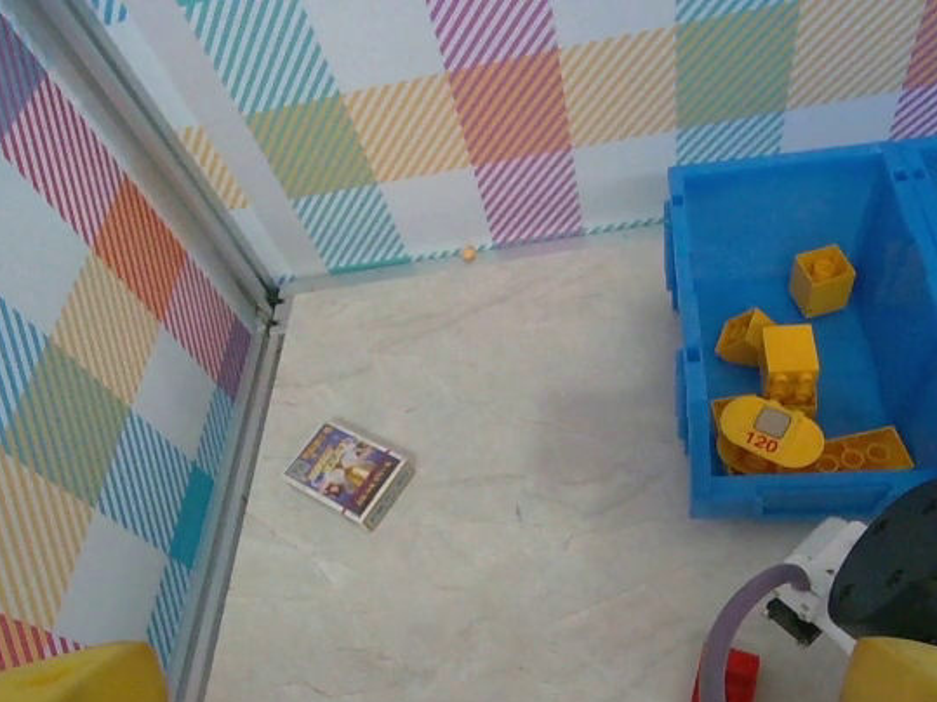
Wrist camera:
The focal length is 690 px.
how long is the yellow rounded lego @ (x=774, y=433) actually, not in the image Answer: 6.2 centimeters
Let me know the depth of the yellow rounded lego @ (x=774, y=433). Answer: 42.1 centimeters
